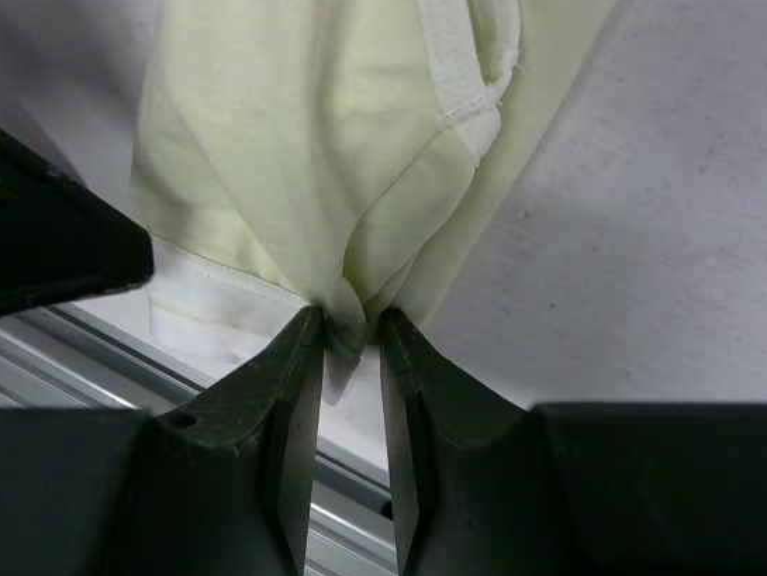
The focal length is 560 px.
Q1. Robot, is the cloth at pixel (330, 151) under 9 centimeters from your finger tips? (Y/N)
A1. Y

